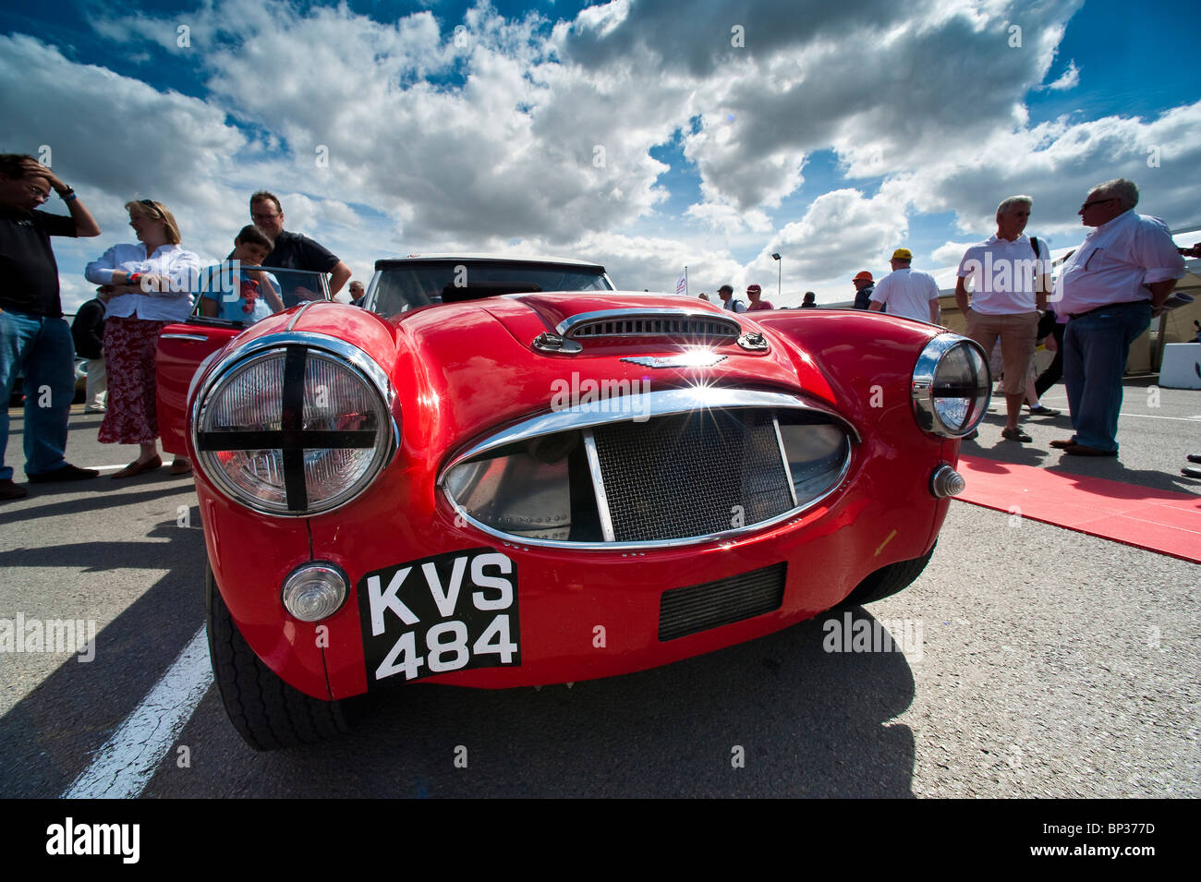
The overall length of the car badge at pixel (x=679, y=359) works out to 0.23 m.
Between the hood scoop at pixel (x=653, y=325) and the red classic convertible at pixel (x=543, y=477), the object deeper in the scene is the hood scoop.
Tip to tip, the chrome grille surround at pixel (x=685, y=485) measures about 0.83 m.
